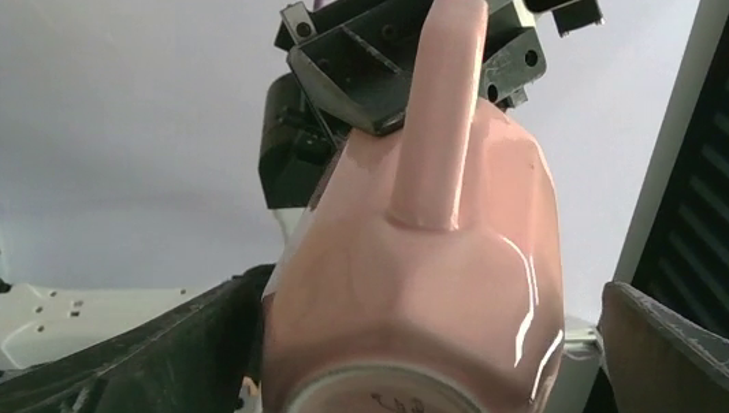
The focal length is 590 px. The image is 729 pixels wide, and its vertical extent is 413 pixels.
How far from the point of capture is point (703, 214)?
94.83 inches

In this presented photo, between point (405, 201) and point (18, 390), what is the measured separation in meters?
0.070

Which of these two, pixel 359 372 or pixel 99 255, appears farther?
pixel 99 255

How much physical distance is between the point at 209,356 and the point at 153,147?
29.26 inches

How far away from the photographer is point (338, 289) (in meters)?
0.119

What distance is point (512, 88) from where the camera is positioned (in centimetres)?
24.7

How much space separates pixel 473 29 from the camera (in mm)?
133

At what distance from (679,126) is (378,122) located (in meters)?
2.789

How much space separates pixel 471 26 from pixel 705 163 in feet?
8.908

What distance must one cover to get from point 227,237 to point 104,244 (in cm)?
16.6

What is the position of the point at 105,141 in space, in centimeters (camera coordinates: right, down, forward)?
(-32.7, -8.5, 81.4)

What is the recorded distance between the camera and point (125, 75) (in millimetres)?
773

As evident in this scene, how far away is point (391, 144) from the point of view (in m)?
0.169

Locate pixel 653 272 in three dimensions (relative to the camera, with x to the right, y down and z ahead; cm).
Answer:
(145.1, 33.6, 279.0)

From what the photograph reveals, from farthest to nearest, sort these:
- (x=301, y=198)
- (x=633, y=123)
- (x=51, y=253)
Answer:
1. (x=51, y=253)
2. (x=633, y=123)
3. (x=301, y=198)

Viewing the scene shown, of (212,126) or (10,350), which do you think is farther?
(212,126)

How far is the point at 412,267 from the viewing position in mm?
117

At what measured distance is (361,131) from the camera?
0.621ft

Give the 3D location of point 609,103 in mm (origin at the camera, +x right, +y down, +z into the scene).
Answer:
(348, -147, 794)

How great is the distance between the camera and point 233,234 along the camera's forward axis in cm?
88.6

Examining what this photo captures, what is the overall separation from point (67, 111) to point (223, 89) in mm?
191

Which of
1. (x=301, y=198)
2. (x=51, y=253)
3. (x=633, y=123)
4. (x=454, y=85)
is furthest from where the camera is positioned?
(x=51, y=253)

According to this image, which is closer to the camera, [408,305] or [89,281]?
[408,305]
